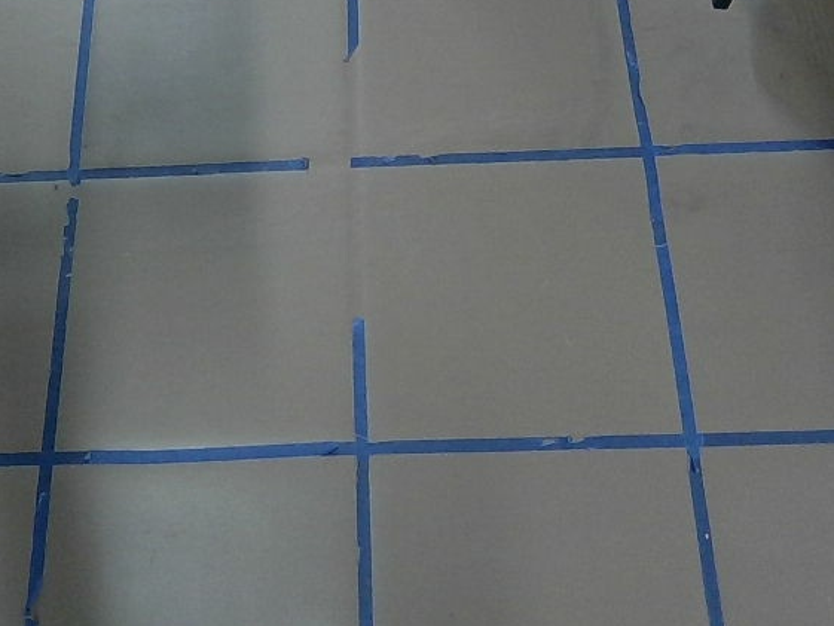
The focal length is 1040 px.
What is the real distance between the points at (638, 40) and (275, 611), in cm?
55.9
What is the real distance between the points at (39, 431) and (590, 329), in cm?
43.7
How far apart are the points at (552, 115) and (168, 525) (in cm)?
45.8
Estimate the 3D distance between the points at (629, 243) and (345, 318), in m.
0.238
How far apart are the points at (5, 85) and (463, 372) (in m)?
0.481
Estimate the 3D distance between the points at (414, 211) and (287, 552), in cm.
28.5
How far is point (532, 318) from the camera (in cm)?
82.4
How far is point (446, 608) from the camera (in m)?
0.735
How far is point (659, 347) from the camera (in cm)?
80.5
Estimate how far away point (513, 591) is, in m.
0.737
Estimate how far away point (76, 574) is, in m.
0.760
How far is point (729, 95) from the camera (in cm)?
89.4
